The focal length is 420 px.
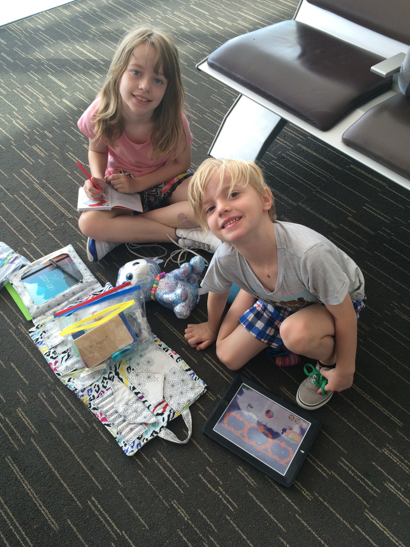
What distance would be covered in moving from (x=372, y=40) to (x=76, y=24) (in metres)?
1.76

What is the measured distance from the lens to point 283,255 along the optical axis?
101cm

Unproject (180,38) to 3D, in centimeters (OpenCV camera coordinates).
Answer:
(-14, -133, 235)

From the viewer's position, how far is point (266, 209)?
3.32 feet

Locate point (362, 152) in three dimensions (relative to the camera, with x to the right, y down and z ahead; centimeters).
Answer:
(49, -37, 129)

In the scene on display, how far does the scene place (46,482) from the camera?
112 centimetres

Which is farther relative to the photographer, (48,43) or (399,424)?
(48,43)

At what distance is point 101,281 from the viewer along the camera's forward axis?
149 centimetres

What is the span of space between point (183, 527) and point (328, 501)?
1.24 feet

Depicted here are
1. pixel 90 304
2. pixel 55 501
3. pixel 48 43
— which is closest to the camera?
pixel 55 501

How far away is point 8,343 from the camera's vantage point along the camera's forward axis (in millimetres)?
1350

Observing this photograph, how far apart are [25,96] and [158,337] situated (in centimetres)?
153

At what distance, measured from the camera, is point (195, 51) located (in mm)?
2277

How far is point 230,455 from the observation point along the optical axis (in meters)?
1.15

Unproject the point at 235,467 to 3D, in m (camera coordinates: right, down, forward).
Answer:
(0.08, 0.53, 1.13)

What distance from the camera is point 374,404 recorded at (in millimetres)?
1224

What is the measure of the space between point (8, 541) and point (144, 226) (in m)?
1.01

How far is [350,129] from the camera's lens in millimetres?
1305

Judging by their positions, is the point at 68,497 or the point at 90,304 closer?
the point at 68,497

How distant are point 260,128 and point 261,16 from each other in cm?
120

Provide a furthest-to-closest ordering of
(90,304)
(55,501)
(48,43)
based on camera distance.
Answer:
(48,43) > (90,304) > (55,501)

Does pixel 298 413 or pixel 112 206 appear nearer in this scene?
pixel 298 413

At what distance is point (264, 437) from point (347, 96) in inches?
42.8
